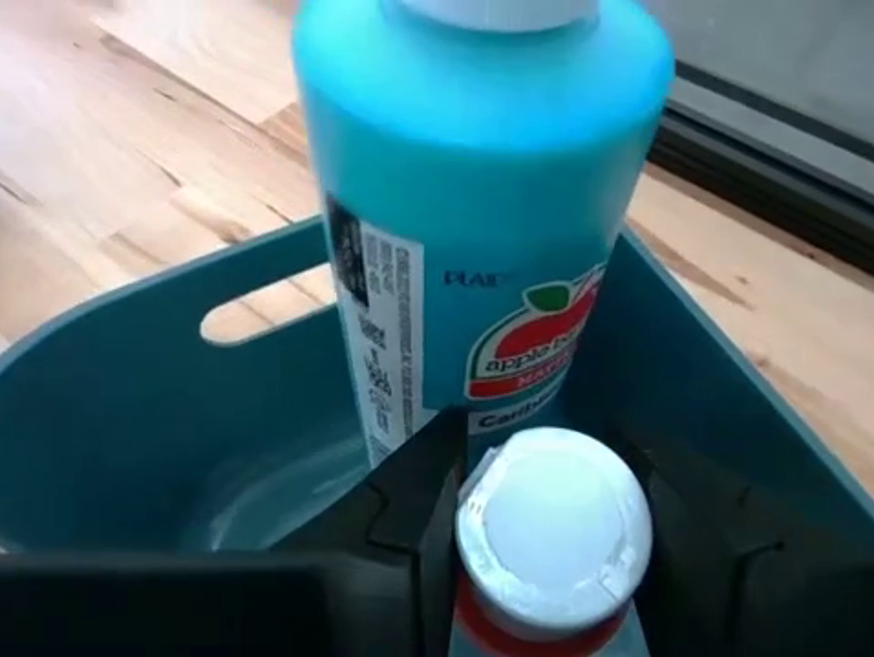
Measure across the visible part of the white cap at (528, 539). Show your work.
Actual span ≈ 2.6 cm
Opposite edges: (465, 563), (645, 496)
Apparent span = √((645 − 465)² + (563 − 496)²) = 192 px
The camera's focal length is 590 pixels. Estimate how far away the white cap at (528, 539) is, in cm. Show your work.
Depth = focal length × actual span ÷ apparent span = 590 × 2.6 ÷ 192 = 8.0 cm
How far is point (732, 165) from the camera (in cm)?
24.5
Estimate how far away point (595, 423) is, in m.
0.173
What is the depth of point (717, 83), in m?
1.638
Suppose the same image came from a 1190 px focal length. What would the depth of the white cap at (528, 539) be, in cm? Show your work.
Depth = focal length × actual span ÷ apparent span = 1190 × 2.6 ÷ 192 = 16.1 cm
